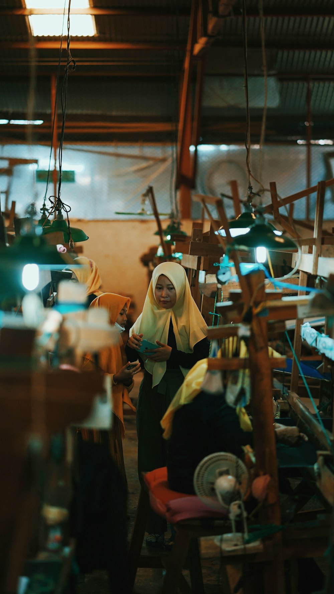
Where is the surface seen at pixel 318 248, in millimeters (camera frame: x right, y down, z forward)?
(1056, -339, 3770)

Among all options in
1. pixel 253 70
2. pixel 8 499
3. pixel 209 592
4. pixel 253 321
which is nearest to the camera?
pixel 8 499

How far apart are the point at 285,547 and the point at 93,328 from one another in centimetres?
125

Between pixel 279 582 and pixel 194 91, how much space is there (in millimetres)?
9693

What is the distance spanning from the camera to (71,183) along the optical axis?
10625mm

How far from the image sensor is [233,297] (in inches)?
97.8

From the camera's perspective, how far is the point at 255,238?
271 centimetres

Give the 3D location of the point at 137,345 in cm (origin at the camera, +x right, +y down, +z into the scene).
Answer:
(-20, 34, 374)

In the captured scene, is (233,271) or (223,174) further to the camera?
(223,174)

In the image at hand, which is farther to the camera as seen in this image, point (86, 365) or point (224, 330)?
point (86, 365)

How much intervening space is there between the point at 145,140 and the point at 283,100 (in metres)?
2.84

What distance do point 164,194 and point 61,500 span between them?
29.8ft

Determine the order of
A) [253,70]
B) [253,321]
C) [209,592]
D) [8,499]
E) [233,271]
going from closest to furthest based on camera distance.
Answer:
1. [8,499]
2. [253,321]
3. [209,592]
4. [233,271]
5. [253,70]

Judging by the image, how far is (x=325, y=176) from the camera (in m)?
10.5

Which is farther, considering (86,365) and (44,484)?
(86,365)

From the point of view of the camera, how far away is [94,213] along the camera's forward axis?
1082 cm

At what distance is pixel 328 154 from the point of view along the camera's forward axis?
10.5 metres

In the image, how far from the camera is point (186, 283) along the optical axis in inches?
153

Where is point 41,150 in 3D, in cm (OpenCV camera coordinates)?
(-244, -284, 1052)

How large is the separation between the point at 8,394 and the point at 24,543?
0.51 meters

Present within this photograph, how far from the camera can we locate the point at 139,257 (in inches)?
435

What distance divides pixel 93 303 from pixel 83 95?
7.88 m

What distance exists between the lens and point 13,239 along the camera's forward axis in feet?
15.7
